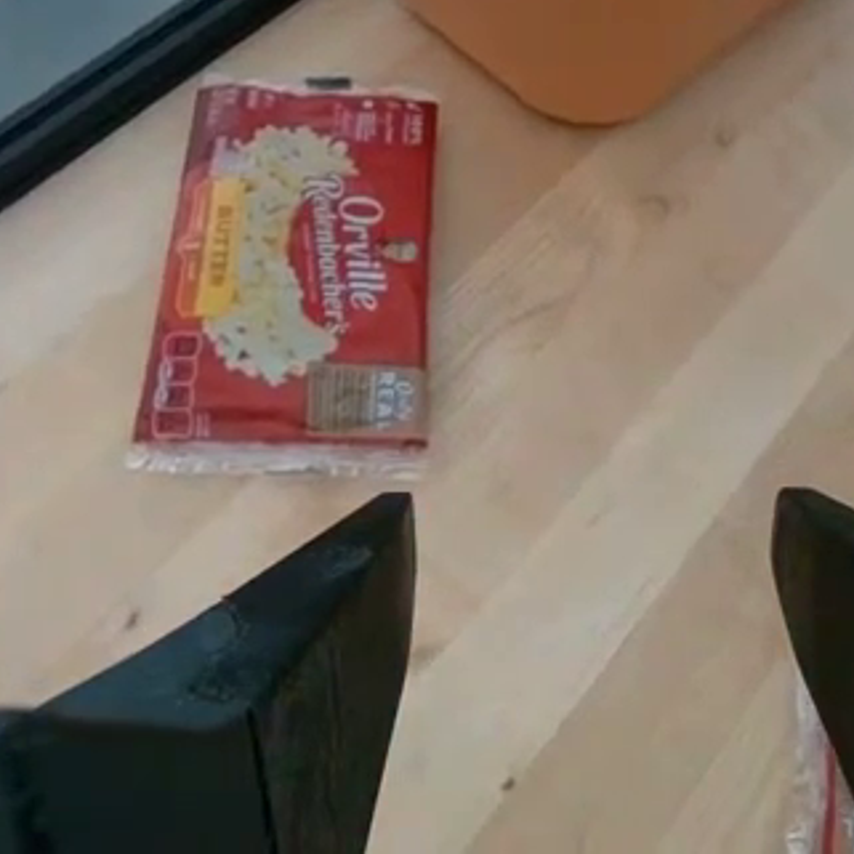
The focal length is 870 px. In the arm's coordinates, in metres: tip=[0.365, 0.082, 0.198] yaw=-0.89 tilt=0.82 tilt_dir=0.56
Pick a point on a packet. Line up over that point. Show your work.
Packet: at (288, 347)
Spot straight below the gripper: (483, 706)
Offset right in the image: about -0.077 m
Offset up in the image: about 0.124 m
Image right, in the arm's axes = (cos(yaw), sin(yaw)) = (cos(-0.89), sin(-0.89)) = (0.629, -0.777)
Image up, in the arm's axes = (-sin(yaw), cos(yaw)) = (0.777, 0.629)
Move = offset right * image right + offset up * image up = -0.077 * (0.629, -0.777) + 0.124 * (0.777, 0.629) = (0.048, 0.138) m
Target = tip + move = (0.365, 0.082) + (0.048, 0.138) = (0.413, 0.220) m
Distance to move = sqrt(0.048^2 + 0.138^2) = 0.146 m
Lined up before moving (within 0.02 m)? 0.146 >= 0.02, so no
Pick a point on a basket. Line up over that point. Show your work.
Basket: at (589, 6)
Spot straight below the gripper: (483, 706)
Offset right in the image: about 0.029 m
Offset up in the image: about 0.239 m
Image right, in the arm's axes = (cos(yaw), sin(yaw)) = (cos(-0.89), sin(-0.89)) = (0.629, -0.777)
Image up, in the arm's axes = (-sin(yaw), cos(yaw)) = (0.777, 0.629)
Move = offset right * image right + offset up * image up = 0.029 * (0.629, -0.777) + 0.239 * (0.777, 0.629) = (0.204, 0.128) m
Target = tip + move = (0.365, 0.082) + (0.204, 0.128) = (0.569, 0.210) m
Distance to move = sqrt(0.204^2 + 0.128^2) = 0.241 m
Lined up before moving (within 0.02 m)? 0.241 >= 0.02, so no
